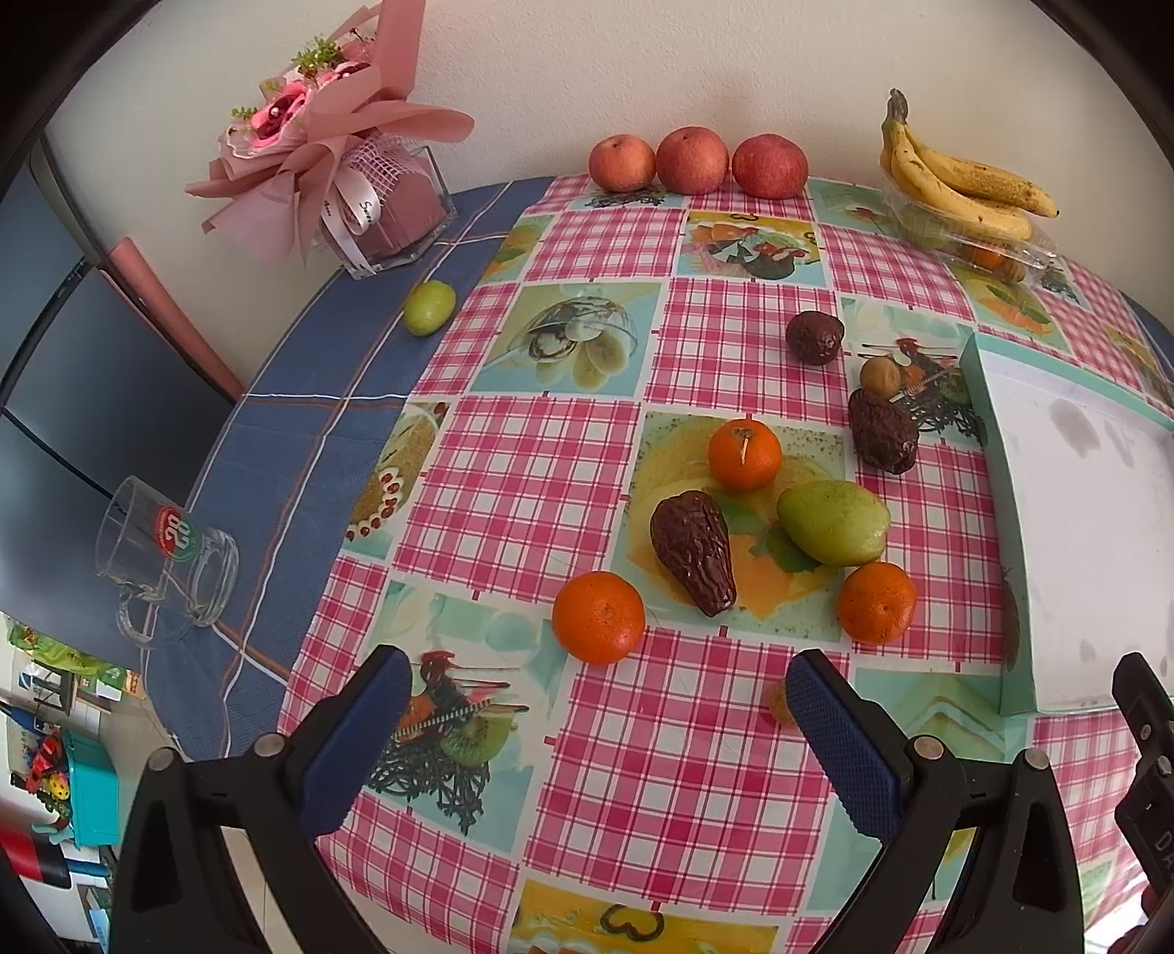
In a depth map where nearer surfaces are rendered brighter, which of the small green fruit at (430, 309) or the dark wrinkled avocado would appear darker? the small green fruit
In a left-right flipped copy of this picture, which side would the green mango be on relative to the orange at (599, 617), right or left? left
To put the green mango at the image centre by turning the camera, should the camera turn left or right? right
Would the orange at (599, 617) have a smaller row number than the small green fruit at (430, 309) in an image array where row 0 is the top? no
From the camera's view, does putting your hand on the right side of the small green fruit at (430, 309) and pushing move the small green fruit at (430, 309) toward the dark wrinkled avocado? no
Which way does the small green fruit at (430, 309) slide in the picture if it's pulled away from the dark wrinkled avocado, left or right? left
